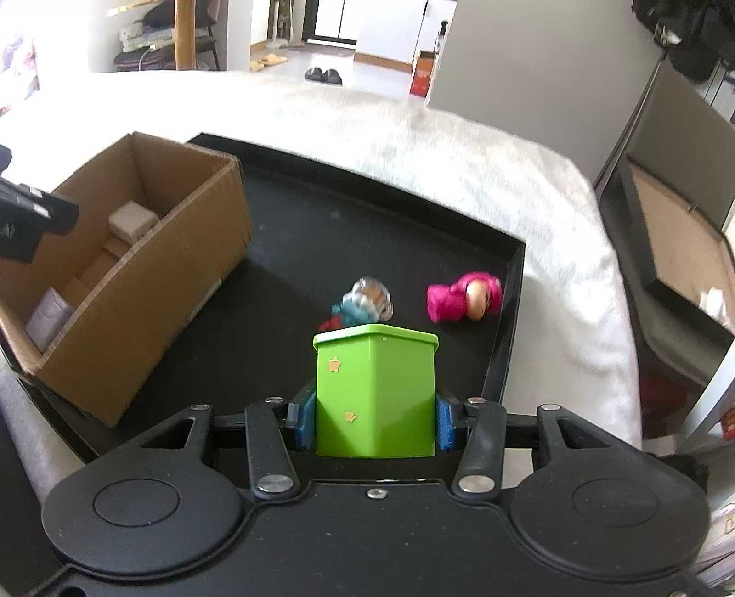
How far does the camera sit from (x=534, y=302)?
0.975ft

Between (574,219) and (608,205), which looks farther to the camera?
(608,205)

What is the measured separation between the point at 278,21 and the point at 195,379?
3180 mm

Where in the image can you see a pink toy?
[464,296]

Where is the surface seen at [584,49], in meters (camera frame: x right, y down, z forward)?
(0.823, -1.003, 0.889)

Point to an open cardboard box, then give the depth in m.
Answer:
(192, 257), 0.191 m

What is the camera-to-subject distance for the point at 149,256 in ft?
0.512

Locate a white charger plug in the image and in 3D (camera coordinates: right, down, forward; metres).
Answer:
[131,222], at (-0.215, -0.070, 0.238)

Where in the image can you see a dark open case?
(680, 257)

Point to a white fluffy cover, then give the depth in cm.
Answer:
(458, 151), 47.4 cm

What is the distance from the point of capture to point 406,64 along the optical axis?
6.789ft

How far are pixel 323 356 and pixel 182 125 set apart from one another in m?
0.509

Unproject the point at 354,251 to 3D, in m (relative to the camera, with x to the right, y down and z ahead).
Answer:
(-0.019, -0.044, 0.295)

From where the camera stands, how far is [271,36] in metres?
2.201

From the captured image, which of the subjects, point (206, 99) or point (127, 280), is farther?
point (206, 99)

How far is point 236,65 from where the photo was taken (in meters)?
1.377

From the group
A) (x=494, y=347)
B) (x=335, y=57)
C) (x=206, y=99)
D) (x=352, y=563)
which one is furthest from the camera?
(x=335, y=57)

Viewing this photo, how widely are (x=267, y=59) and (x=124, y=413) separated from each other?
8.165 feet

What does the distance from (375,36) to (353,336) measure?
8.815ft

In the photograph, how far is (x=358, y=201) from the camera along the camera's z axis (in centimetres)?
33.4

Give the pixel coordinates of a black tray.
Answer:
(367,216)

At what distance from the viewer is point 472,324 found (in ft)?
0.886

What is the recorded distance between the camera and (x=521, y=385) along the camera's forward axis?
9.50 inches
